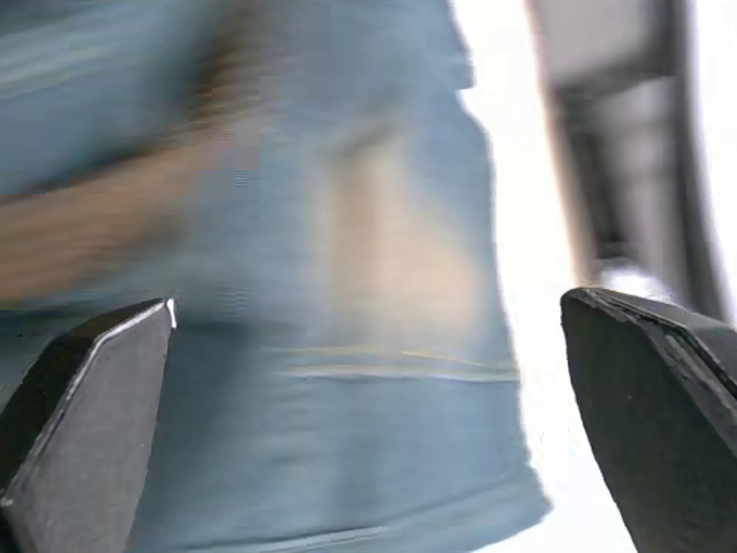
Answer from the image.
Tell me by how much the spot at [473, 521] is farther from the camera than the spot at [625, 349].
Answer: 156 mm
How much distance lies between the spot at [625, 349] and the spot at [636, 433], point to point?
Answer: 11 mm
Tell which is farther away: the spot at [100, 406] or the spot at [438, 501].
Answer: the spot at [438, 501]
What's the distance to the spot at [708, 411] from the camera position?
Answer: 65 mm
